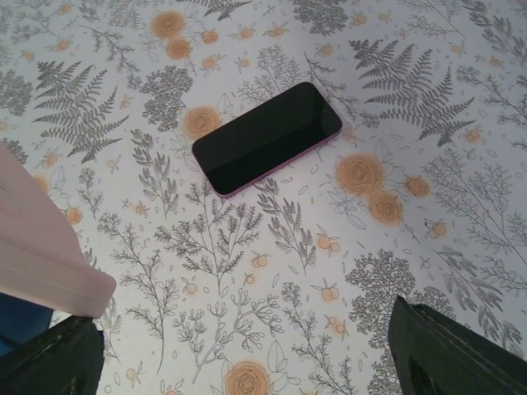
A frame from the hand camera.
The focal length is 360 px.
For alignment with the gripper, which side of the frame should the phone be shifted toward?
left
Would the gripper's fingertips pass the phone on a forward move of 40 cm? Return a boolean.
true
